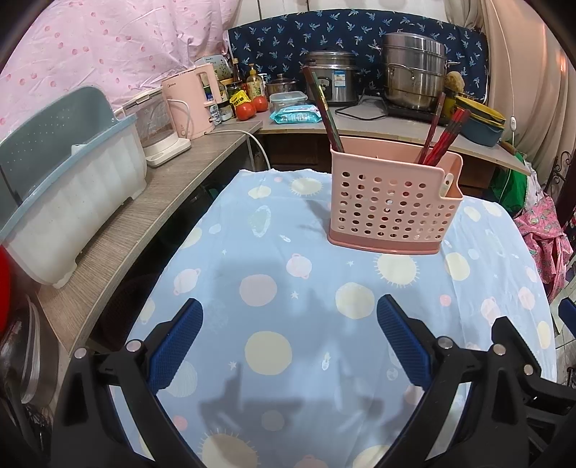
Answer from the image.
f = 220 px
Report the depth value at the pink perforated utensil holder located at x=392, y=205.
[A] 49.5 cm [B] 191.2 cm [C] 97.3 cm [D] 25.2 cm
[D] 25.2 cm
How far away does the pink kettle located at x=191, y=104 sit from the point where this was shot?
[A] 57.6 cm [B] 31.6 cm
[A] 57.6 cm
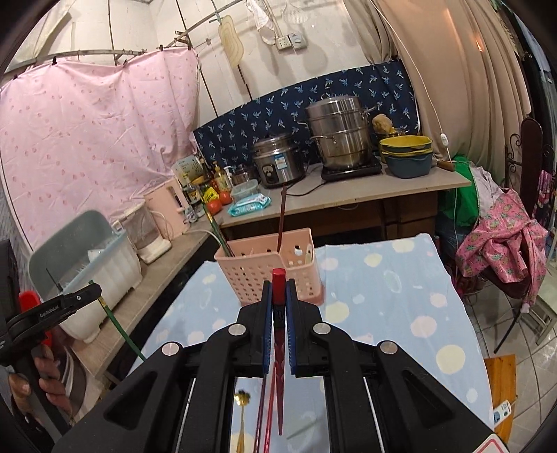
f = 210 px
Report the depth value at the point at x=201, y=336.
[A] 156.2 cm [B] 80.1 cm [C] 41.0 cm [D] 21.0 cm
[C] 41.0 cm
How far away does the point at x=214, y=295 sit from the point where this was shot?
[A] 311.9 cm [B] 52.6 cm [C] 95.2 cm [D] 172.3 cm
[B] 52.6 cm
